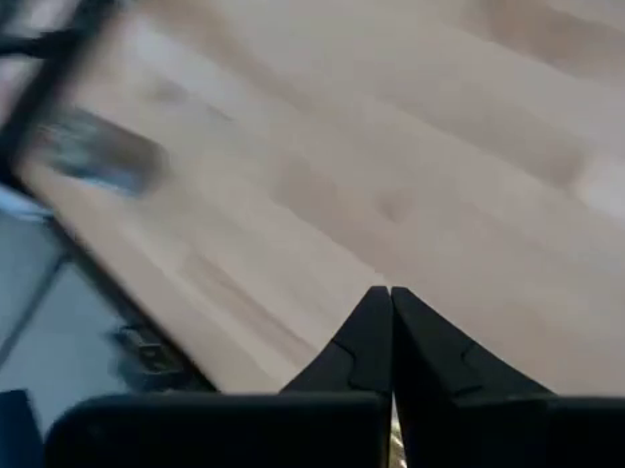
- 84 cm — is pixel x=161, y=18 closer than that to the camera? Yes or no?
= Yes
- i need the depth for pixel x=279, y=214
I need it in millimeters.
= 455
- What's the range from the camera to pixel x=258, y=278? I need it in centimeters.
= 45.2
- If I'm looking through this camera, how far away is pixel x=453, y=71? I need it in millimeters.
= 396
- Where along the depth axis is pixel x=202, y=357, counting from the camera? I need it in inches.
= 18.3
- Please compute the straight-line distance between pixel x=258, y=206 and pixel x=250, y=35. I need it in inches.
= 8.5
